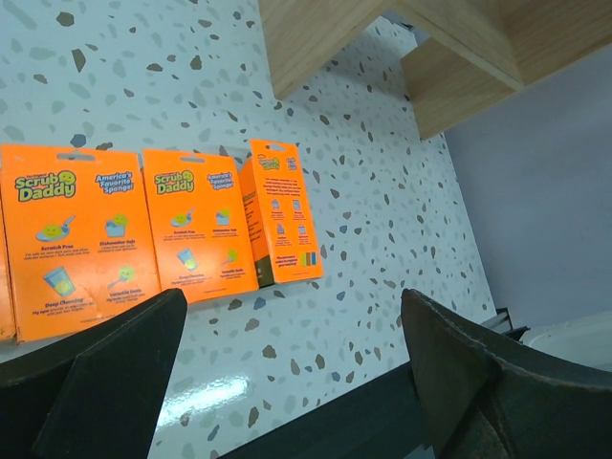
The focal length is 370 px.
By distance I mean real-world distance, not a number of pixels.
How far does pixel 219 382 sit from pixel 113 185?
0.22 m

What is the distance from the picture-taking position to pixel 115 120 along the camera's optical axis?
384 mm

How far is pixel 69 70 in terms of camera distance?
0.37m

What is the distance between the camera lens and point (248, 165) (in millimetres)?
406

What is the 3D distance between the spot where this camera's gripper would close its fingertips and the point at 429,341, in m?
0.06

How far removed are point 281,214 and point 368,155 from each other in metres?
0.31

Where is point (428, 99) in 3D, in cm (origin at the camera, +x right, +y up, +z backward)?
(24.8, 28.2, -78.8)

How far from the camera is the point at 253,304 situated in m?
0.43

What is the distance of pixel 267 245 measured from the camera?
385 mm

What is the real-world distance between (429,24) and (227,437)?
51.7cm

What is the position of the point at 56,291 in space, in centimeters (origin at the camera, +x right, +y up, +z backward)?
(-19.1, -4.4, -27.6)

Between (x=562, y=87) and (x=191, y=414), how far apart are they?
2.808 feet

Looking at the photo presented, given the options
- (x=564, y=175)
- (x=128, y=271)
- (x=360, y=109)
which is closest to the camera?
(x=128, y=271)

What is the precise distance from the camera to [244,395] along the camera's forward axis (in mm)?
396

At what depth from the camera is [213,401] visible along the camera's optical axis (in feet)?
1.23

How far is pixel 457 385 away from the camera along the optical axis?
92 millimetres

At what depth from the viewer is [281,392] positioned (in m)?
0.43

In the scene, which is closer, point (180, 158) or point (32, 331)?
point (32, 331)

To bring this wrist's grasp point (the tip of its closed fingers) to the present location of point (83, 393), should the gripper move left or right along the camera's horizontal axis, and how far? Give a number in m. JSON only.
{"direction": "left", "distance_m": 0.042}

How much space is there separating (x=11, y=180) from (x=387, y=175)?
54.9 cm

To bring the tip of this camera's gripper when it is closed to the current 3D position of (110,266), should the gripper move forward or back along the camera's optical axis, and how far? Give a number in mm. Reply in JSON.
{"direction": "forward", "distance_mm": 156}

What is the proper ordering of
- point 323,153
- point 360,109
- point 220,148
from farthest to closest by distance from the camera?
1. point 360,109
2. point 323,153
3. point 220,148

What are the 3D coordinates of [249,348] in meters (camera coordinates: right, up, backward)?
(-0.070, -0.129, -0.415)

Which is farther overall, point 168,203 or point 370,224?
point 370,224

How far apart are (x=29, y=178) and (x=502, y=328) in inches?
33.87

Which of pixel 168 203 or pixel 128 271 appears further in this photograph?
pixel 168 203

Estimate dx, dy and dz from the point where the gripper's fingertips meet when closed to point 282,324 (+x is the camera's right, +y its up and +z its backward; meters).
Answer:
(-0.027, -0.087, -0.303)
